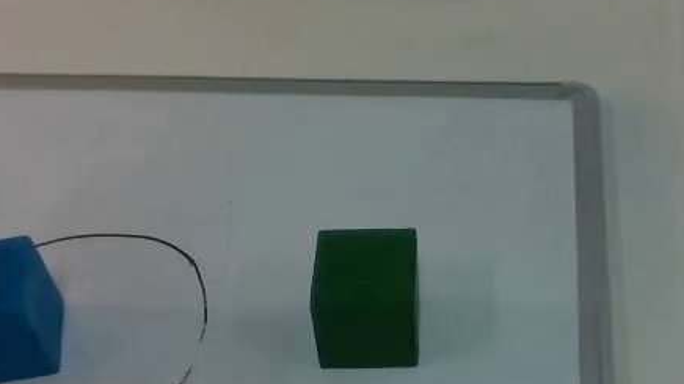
Edge to edge, the green cube located at (x=363, y=297) spans 1.9 inches.
The drawn circle has a depth from the camera of 20.3 inches.
The camera sees the blue cube located at (x=3, y=309) at a depth of 17.3 inches.
In real life, the green cube located at (x=363, y=297) is about 2.6 inches long.
The green cube located at (x=363, y=297) is at a depth of 17.1 inches.
